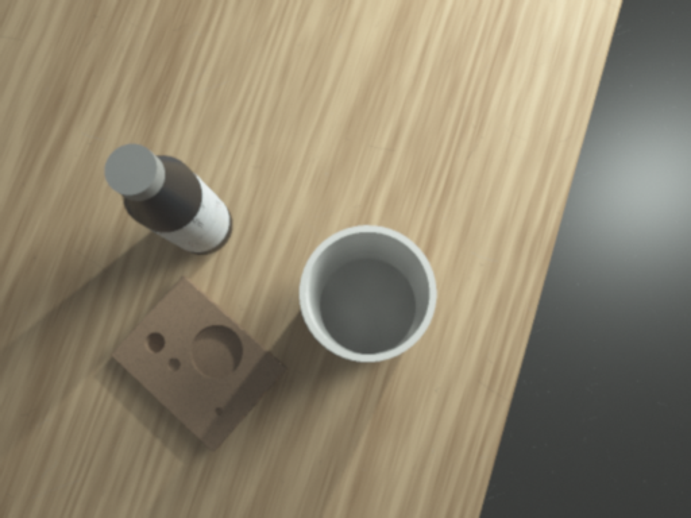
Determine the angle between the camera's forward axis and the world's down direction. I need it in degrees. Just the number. 9
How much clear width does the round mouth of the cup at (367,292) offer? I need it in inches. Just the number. 3
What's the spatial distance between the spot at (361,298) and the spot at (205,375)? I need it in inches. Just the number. 5
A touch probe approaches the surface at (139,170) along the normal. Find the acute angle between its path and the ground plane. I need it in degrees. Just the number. 90
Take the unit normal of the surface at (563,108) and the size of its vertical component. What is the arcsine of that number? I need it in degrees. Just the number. 90
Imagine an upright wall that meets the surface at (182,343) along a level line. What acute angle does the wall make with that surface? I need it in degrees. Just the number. 89
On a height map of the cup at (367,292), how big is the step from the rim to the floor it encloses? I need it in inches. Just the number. 4
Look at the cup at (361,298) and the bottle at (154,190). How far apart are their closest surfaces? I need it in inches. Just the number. 3
